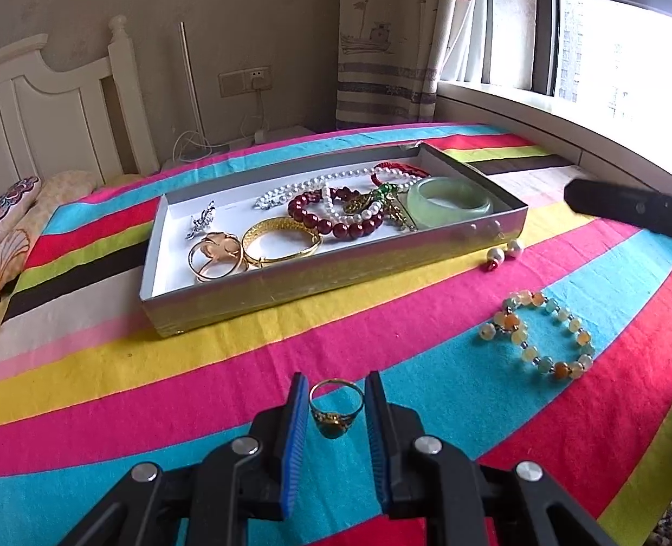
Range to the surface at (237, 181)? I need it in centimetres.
31.7 centimetres
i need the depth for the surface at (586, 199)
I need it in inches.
4.9 inches
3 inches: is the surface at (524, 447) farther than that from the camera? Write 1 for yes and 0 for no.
1
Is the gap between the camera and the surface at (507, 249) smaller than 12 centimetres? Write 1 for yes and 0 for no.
0
